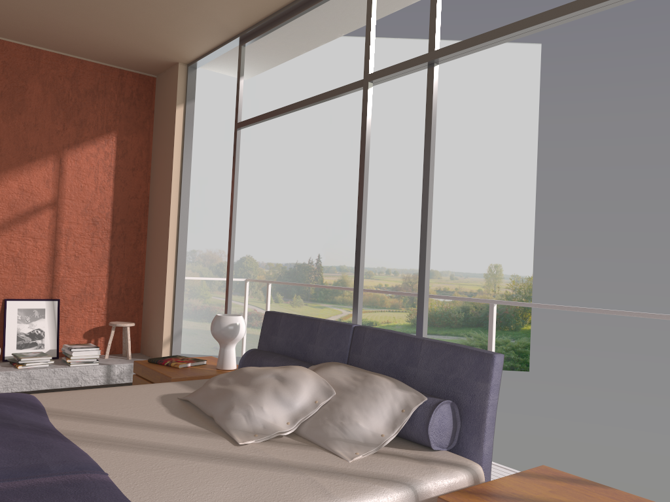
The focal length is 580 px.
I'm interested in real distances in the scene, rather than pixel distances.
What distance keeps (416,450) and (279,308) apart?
20.5m

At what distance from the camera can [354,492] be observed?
1728mm

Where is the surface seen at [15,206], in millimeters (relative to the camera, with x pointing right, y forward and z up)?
(-2901, 5267, 407)

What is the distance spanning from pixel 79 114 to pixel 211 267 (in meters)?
17.2

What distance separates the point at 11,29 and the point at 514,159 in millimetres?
20027

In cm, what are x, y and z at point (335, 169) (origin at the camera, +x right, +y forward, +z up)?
(4, 2258, 317)

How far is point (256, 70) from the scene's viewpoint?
18.9 feet

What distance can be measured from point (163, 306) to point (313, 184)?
17.3 m

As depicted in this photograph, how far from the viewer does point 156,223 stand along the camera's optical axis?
19.1 ft

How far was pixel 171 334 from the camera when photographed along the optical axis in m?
5.58

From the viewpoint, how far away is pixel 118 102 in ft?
19.1

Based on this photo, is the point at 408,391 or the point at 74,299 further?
the point at 74,299

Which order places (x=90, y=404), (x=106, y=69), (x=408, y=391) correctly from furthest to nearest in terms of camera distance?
(x=106, y=69) → (x=90, y=404) → (x=408, y=391)

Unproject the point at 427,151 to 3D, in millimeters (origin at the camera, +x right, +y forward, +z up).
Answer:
(503, 3150, 542)

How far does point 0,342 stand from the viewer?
5.20m

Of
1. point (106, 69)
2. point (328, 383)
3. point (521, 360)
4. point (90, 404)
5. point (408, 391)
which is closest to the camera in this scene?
point (408, 391)

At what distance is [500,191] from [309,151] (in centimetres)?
755

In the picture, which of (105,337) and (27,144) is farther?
(105,337)

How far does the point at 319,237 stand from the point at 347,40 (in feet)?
25.7

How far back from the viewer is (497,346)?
22.2 meters

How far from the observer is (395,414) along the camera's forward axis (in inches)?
87.0

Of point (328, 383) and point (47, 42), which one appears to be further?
point (47, 42)

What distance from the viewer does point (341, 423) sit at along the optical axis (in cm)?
219
